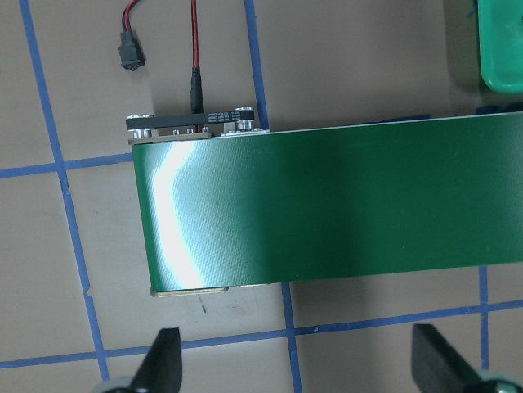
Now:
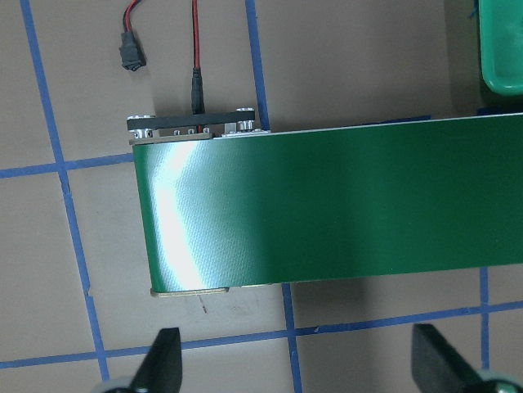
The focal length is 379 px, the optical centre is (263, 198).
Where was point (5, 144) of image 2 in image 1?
[4, 144]
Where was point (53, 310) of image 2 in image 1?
[53, 310]
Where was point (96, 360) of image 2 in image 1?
[95, 360]
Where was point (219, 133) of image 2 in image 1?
[218, 133]
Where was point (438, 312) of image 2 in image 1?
[437, 311]
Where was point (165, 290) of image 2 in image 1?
[164, 289]
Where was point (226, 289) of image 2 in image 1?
[226, 288]
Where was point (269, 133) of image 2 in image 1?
[268, 132]
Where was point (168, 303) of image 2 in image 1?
[168, 302]
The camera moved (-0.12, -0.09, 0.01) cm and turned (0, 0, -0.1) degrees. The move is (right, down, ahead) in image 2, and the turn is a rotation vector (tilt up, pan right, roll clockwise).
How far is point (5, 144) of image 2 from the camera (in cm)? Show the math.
In image 1: (4, 144)
Lens distortion: small
Corrected for the turn = (4, 144) rotated by (0, 0, 0.1) degrees = (4, 144)
Parallax in x = 4 - 5 = -1 px, too small to triangulate
Estimated depth ≈ 43.0 cm
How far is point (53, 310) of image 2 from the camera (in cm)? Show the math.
In image 1: (53, 310)
Lens distortion: small
Corrected for the turn = (53, 310) rotated by (0, 0, 0.1) degrees = (53, 310)
Parallax in x = 53 - 53 = 0 px, too small to triangulate
Estimated depth ≈ 46.6 cm
